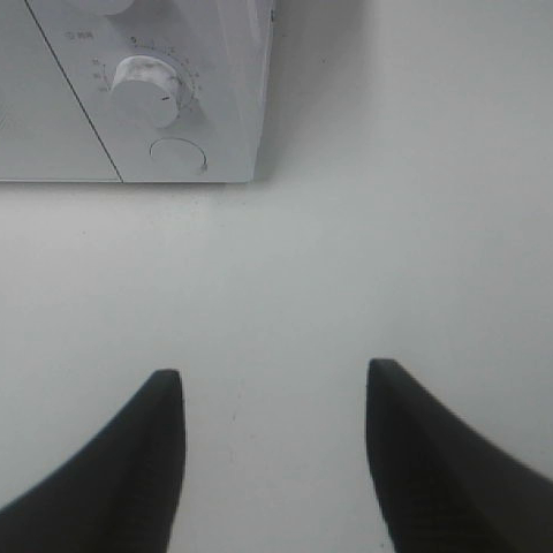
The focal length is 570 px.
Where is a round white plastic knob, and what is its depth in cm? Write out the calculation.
Pixel: (146, 92)
Edge pixels: (115, 79), (180, 100)
Size in pixels = √((180 - 115)² + (100 - 79)²) = 68 px
True size ≈ 3.4 cm
Distance = focal length × true size / size in pixels = 570 × 3.4 / 68 = 28.5 cm
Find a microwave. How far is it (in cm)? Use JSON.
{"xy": [98, 91], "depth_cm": 32.0}
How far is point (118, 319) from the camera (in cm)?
36.7
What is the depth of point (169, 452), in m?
0.103
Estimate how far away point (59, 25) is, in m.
0.285
